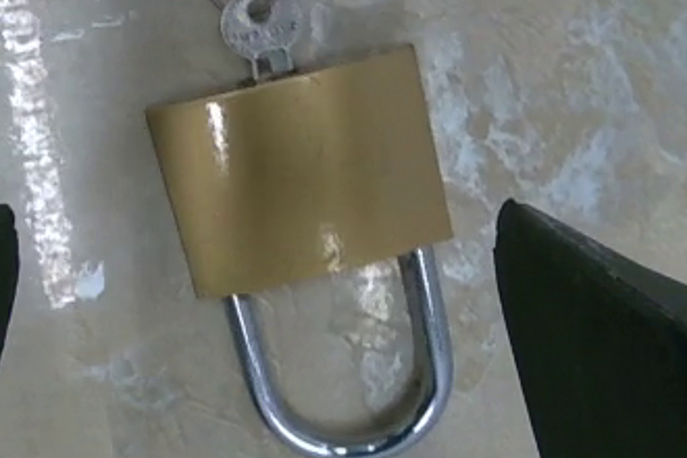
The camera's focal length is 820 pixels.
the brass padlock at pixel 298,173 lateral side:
right
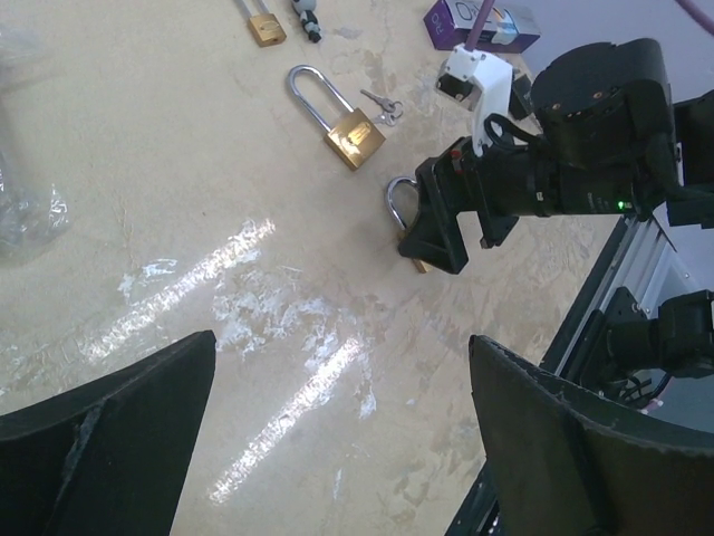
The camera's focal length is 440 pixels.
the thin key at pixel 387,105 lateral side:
right
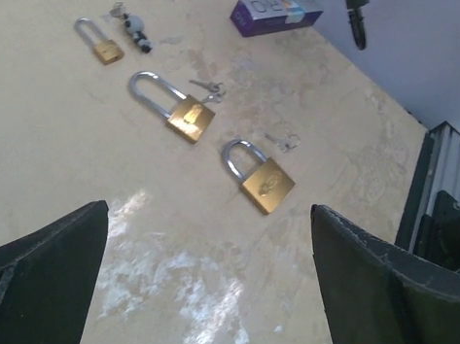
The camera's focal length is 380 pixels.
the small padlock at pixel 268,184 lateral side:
right
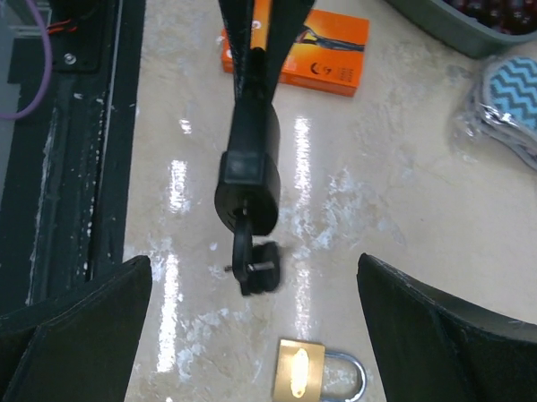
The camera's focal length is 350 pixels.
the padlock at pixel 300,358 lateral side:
right
